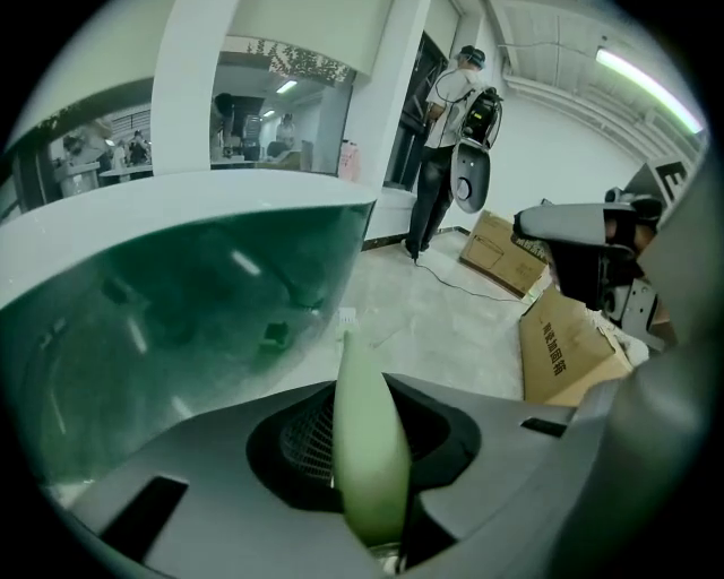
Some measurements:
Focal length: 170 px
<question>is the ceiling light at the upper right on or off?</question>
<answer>It's on.</answer>
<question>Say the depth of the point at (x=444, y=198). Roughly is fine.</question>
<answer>Approximately 111 cm.</answer>
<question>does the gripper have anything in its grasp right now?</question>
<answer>No, I can't see it holding any object.</answer>
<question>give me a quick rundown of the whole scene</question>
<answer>It's a fisheye view of a room with a shiny pale floor, white walls and cardboard boxes on the right. A person in a cap, light top and dark trousers stands toward the back wearing a backpack-like rig, and more people are visible through the windows on the left. A big curved dark green panel with a white top takes up much of the left side, and gray gripper parts fill the bottom.</answer>
